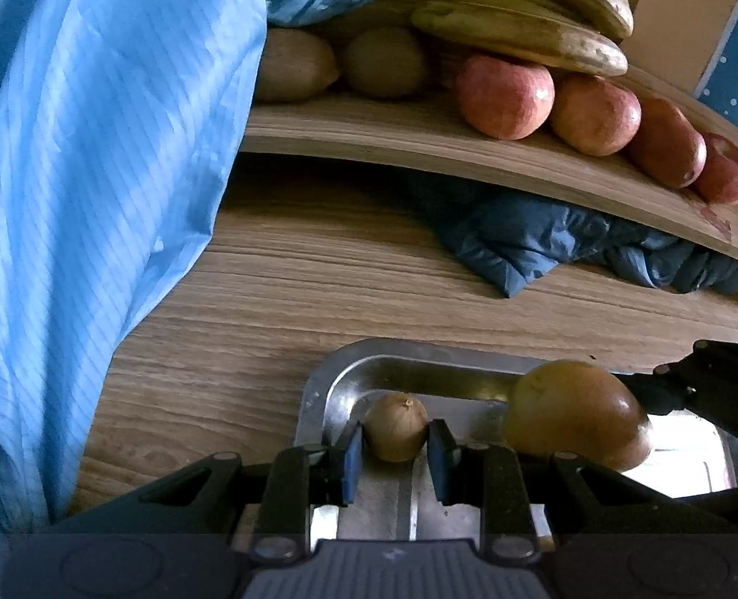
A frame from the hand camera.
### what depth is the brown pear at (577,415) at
Approximately 0.139 m.

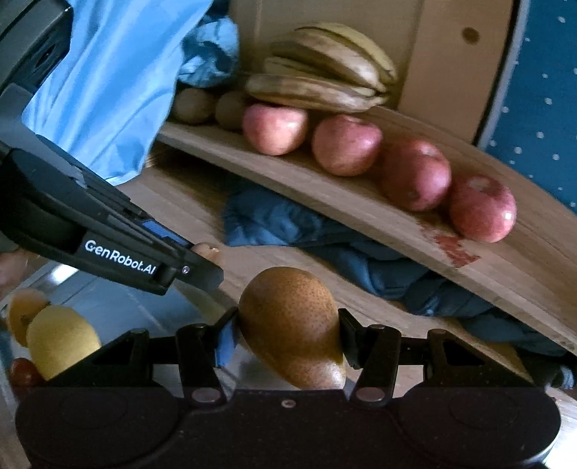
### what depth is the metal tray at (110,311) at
Approximately 0.192 m.

